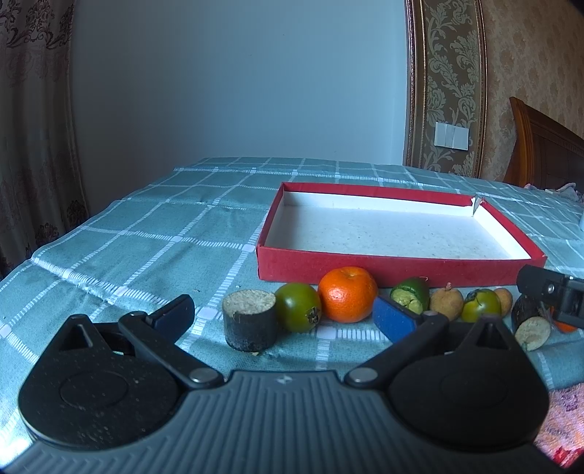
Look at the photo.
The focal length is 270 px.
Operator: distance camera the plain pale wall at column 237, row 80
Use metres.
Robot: 0.791 metres
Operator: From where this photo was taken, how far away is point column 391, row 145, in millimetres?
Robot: 895 millimetres
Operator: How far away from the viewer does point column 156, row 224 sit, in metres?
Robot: 0.338 metres
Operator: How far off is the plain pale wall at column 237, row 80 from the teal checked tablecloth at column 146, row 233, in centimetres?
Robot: 69.2 centimetres
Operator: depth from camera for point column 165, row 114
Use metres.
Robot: 0.817 metres
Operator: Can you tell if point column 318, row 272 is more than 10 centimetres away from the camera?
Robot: yes
